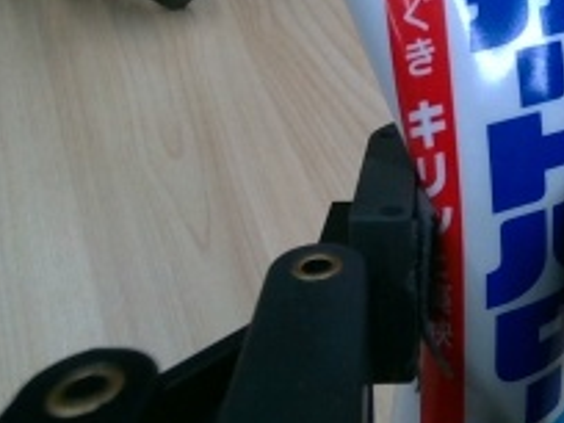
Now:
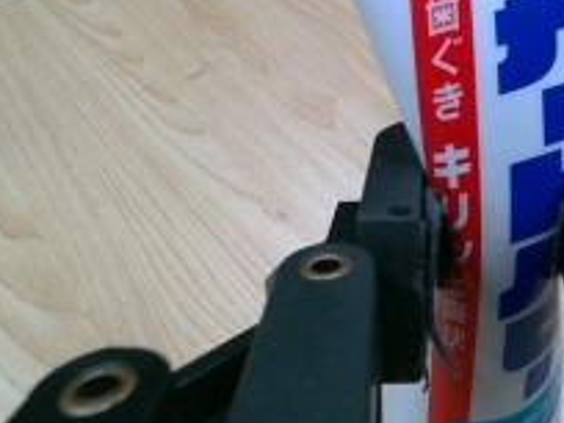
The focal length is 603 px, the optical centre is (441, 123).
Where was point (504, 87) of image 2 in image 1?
moved
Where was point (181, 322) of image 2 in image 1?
hidden
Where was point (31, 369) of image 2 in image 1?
hidden
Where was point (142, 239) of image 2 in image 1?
hidden
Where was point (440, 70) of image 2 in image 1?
moved
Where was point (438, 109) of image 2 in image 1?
moved
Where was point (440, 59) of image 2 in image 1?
moved
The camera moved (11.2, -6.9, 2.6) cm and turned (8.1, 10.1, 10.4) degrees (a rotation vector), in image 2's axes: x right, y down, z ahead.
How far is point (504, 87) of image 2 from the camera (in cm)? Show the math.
Same point in image 1: it moved, so can't triangulate
Depth ≈ 7.7 cm
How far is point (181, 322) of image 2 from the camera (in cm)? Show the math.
Same point in image 1: hidden, so can't triangulate
Depth ≈ 27.6 cm
